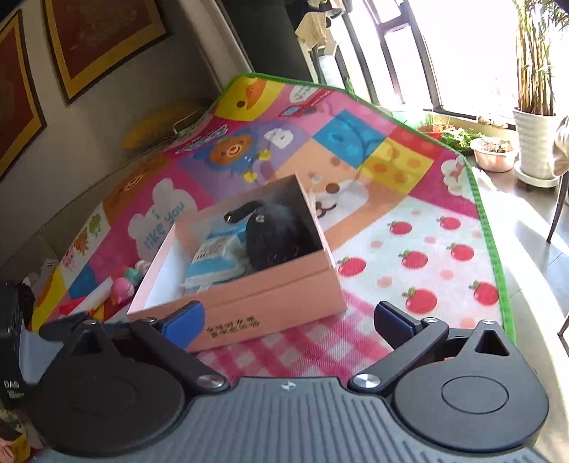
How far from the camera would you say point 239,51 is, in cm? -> Estimated at 55.8 cm.
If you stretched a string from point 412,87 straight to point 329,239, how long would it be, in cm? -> Best guess: 282.4 cm.
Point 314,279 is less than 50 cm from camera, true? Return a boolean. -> true
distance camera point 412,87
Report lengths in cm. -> Point 412,87 sits about 224.8 cm away.
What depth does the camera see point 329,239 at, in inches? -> Point 329,239 sits about 12.5 in away.
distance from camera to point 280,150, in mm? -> Its depth is about 428 mm.
